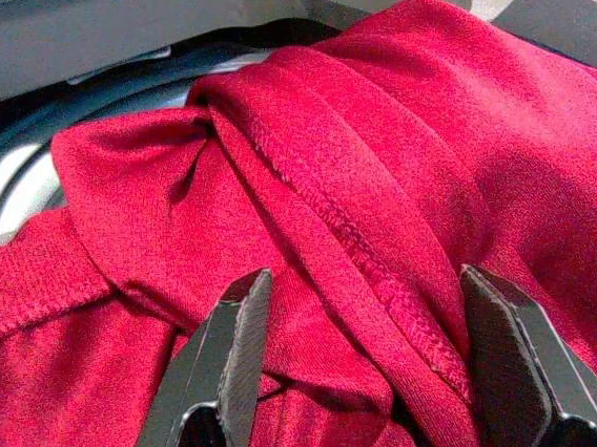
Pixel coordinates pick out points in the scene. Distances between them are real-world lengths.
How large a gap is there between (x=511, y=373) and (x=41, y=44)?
399 millimetres

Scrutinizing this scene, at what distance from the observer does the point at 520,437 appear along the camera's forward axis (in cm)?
7.1

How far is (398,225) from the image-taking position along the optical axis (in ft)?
0.328

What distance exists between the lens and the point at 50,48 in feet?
1.146

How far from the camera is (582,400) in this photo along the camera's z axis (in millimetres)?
65

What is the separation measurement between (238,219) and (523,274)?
7.5 cm

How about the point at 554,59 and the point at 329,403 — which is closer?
the point at 329,403

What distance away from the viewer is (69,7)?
1.112 ft

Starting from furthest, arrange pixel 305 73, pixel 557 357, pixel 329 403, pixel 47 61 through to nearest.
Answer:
pixel 47 61
pixel 305 73
pixel 329 403
pixel 557 357

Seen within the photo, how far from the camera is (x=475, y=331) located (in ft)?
0.308

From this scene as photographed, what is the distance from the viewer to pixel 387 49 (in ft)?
0.440

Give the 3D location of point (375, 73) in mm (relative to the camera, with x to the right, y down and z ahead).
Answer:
(24, -46, 130)

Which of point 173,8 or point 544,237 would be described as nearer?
point 544,237

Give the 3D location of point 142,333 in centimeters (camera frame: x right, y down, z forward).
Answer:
(-4.0, 2.8, 11.0)

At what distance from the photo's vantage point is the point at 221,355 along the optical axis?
0.076m

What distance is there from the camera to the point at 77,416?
0.098 m

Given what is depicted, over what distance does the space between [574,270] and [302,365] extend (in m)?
0.072

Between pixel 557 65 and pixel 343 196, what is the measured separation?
0.092 m

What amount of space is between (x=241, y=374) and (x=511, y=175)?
82 millimetres

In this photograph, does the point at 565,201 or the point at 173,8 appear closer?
the point at 565,201

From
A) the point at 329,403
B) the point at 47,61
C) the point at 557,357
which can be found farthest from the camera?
the point at 47,61

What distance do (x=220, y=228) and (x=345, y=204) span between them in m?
0.036

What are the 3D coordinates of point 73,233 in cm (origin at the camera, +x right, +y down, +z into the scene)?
(-6.1, 0.3, 11.6)
